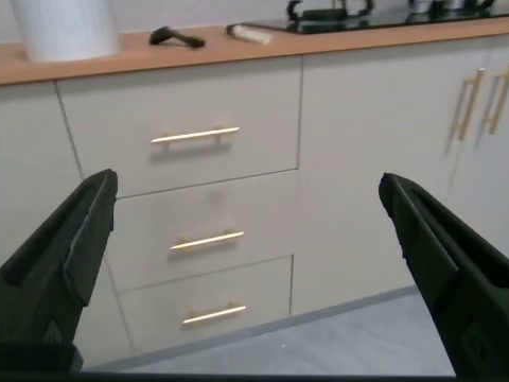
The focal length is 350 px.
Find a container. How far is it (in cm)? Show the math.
Pixel: (65, 25)
Edges: (19, 31), (118, 31)
Apparent size = 118 - 19 = 99 px
Physical size ≈ 15.0 cm
Distance from the camera = focal length * physical size / apparent size = 350 * 15.0 / 99 = 53.0 cm
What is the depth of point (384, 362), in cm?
85.8
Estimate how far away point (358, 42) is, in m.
0.612
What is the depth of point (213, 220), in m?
0.728
